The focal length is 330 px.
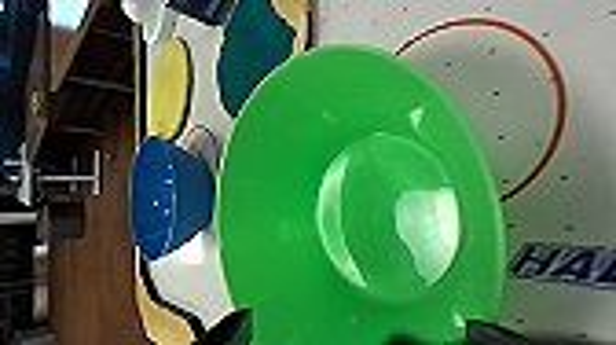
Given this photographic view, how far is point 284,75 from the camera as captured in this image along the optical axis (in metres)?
0.194

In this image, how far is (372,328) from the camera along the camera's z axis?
211 millimetres

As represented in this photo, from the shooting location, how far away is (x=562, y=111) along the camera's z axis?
0.165 metres

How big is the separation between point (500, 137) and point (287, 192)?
0.141m

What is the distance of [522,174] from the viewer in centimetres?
17.7

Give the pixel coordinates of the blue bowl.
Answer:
(166,196)

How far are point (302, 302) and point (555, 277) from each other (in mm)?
148

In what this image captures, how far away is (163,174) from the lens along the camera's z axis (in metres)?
0.463

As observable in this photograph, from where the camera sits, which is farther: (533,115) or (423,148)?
(423,148)

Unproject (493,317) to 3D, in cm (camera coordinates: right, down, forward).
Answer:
(5.6, 4.4, 10.0)

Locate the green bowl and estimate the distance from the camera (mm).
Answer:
(361, 203), 235 mm

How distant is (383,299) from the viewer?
22.4 cm

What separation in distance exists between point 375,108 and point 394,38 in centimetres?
7.1

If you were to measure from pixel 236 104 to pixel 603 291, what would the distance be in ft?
1.114

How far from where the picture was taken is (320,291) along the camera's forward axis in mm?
237

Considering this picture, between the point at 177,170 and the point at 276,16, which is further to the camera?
the point at 177,170

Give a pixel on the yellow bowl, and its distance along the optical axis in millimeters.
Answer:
(170, 89), 514 millimeters

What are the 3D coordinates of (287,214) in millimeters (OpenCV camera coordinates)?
(-14, 32, 249)

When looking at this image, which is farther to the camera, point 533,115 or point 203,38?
point 203,38

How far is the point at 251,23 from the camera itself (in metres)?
0.355
